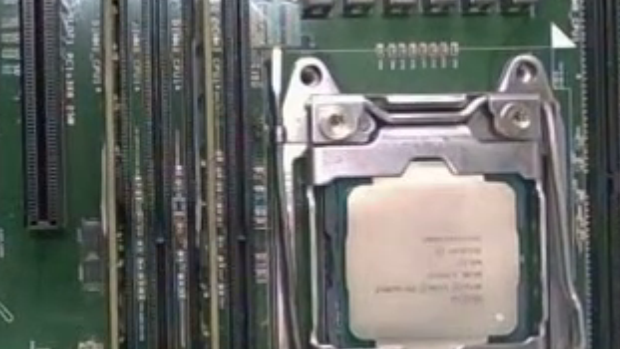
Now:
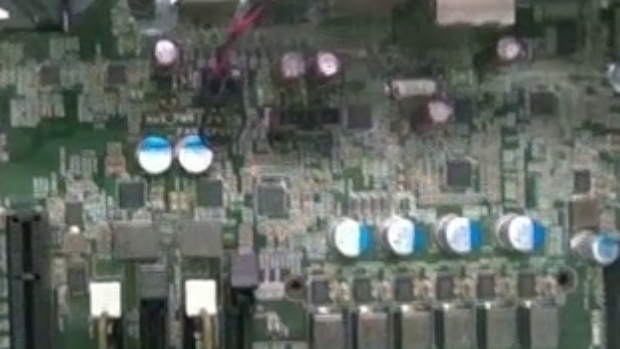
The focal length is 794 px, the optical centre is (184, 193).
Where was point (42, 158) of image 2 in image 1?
out of view
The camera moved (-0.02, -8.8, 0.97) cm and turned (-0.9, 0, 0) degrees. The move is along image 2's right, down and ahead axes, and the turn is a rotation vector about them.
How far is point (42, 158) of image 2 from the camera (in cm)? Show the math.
In image 1: out of view, so can't triangulate
Depth by eye ≈ 18.9 cm
